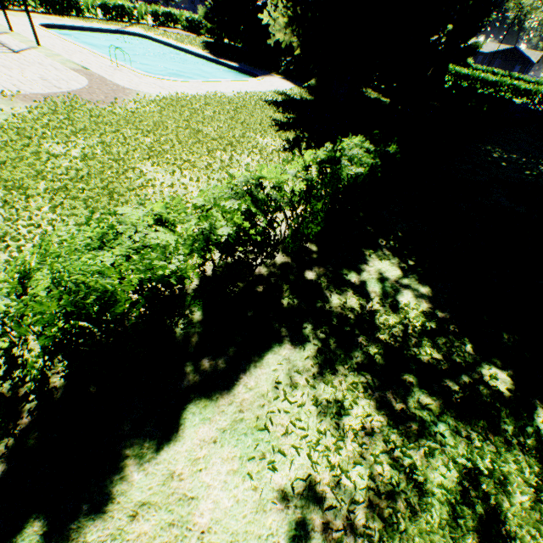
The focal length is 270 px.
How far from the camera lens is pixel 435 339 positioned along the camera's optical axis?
15.8ft

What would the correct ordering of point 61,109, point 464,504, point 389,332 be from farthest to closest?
point 61,109
point 389,332
point 464,504

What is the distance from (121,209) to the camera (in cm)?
357

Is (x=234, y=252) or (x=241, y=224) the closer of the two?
(x=241, y=224)

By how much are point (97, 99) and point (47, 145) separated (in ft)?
17.6

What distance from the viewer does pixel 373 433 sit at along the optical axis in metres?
3.39

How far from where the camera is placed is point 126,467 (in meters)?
2.98

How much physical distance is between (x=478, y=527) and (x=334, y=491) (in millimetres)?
1445

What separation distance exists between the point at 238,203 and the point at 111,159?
6.24 meters

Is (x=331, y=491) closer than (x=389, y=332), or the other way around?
(x=331, y=491)

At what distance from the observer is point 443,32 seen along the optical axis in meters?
15.2

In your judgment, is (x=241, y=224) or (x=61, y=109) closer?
(x=241, y=224)

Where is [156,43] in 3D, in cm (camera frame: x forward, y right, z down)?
(2833, -1200, -2377)

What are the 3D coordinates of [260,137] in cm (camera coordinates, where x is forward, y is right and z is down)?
(1150, -49, -566)

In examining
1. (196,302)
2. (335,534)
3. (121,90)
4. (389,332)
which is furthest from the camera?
(121,90)

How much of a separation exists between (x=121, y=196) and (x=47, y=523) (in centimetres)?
624

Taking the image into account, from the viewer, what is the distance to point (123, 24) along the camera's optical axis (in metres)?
32.4

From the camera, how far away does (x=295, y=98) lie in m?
17.5

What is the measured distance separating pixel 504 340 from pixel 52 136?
13.0m

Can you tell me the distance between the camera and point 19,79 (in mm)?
12234

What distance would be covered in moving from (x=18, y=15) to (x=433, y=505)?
43000 millimetres

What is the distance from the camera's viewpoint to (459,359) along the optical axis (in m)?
4.52

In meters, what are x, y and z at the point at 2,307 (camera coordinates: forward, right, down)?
(2.42, -2.40, 0.32)
